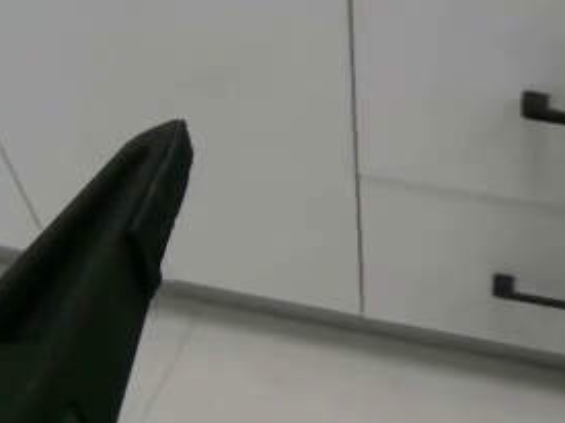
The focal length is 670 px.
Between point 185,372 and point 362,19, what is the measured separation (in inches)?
18.94

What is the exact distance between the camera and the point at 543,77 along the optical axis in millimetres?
454

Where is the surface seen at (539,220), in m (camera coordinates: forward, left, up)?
(0.545, -0.217, -0.008)

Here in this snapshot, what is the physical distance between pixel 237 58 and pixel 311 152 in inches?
3.95

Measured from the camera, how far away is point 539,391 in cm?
72.1

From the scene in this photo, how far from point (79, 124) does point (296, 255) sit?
23.4cm

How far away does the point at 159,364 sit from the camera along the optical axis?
2.671 ft

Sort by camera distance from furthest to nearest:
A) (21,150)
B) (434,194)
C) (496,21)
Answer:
(21,150), (434,194), (496,21)

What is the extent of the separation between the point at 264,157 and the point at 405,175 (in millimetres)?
127

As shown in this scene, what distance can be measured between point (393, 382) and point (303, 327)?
0.13 m

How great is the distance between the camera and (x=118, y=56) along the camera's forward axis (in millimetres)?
583

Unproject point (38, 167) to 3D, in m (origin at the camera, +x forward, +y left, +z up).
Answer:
(0.720, 0.235, 0.045)

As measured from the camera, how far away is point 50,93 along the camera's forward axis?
64.1cm

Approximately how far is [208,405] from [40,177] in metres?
0.30

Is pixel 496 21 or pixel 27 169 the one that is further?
pixel 27 169

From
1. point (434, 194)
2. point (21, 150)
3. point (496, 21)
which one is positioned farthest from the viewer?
point (21, 150)

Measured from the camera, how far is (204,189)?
662 mm

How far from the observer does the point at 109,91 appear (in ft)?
2.02

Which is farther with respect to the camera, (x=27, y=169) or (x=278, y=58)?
(x=27, y=169)

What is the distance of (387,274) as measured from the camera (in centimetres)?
65.5

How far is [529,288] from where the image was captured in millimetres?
604

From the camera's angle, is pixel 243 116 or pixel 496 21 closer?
pixel 496 21

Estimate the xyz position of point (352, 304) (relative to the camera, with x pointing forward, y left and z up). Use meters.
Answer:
(0.705, -0.075, -0.096)
